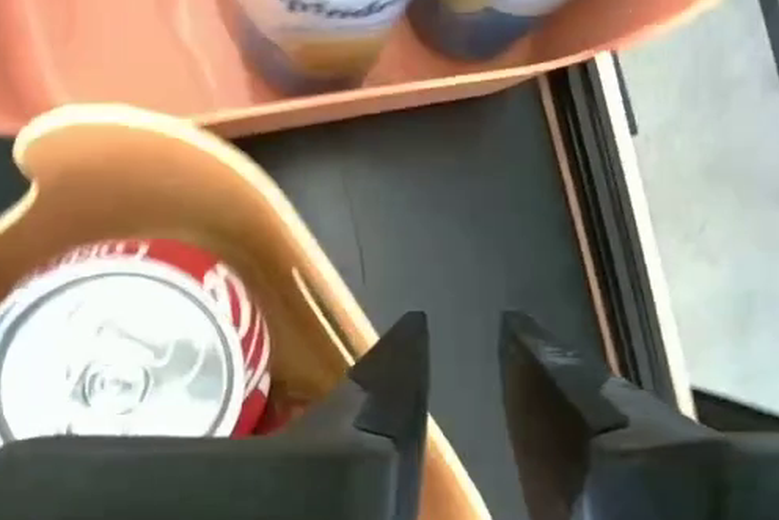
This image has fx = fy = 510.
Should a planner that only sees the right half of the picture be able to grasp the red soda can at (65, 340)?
no

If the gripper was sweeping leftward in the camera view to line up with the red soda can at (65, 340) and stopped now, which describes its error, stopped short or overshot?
stopped short

